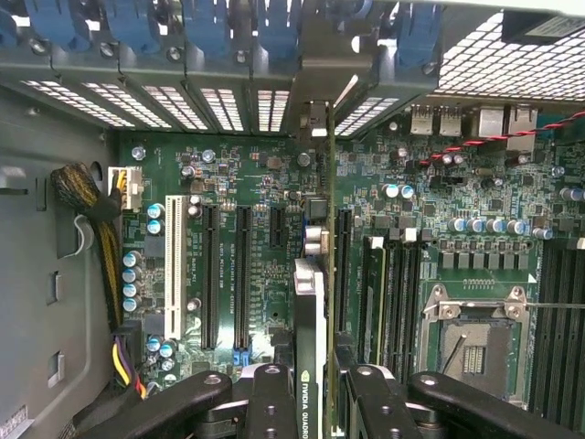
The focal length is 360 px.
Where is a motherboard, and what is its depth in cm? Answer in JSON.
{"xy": [443, 238], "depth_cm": 23.8}
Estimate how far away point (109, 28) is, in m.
0.11
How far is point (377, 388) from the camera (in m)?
0.10
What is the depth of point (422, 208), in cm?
23.6
